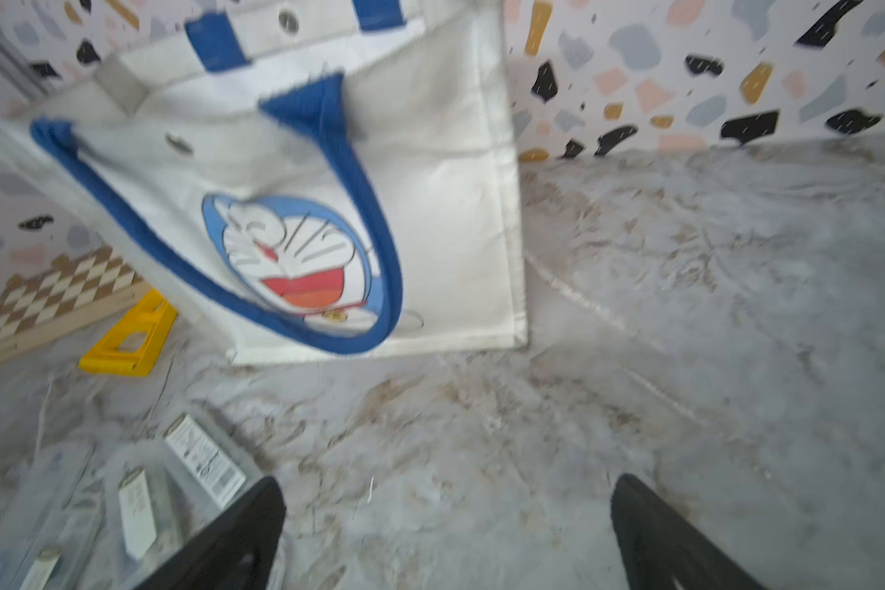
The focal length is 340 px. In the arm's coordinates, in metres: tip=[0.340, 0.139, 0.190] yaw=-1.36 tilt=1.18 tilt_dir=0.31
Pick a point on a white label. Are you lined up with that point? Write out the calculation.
White label: at (218, 475)
Where the gripper would land if it went straight down: (505, 561)
Error right in the image ≈ -0.232 m
Error up in the image ≈ 0.055 m
Image right, in the arm's axes = (cos(yaw), sin(yaw)) = (cos(-1.36), sin(-1.36)) = (0.209, -0.978)
Image up, in the arm's axes = (-sin(yaw), cos(yaw)) = (0.978, 0.209)
Move = error right * image right + error up * image up = -0.232 * (0.209, -0.978) + 0.055 * (0.978, 0.209) = (0.005, 0.238) m
Target = tip + move = (0.340, 0.139) + (0.005, 0.238) = (0.345, 0.377) m
Length of the move = sqrt(0.005^2 + 0.238^2) = 0.238 m
Lined up (within 0.02 m)? 0.238 >= 0.02, so no
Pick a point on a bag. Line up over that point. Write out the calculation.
Bag: at (286, 156)
Where the gripper would land if it went straight down: (505, 561)
Error right in the image ≈ -0.080 m
Error up in the image ≈ 0.141 m
Image right, in the arm's axes = (cos(yaw), sin(yaw)) = (cos(-1.36), sin(-1.36)) = (0.209, -0.978)
Image up, in the arm's axes = (-sin(yaw), cos(yaw)) = (0.978, 0.209)
Move = error right * image right + error up * image up = -0.080 * (0.209, -0.978) + 0.141 * (0.978, 0.209) = (0.121, 0.108) m
Target = tip + move = (0.340, 0.139) + (0.121, 0.108) = (0.461, 0.247) m
Length of the move = sqrt(0.121^2 + 0.108^2) = 0.162 m
Already lined up (within 0.02 m)? 0.162 >= 0.02, so no
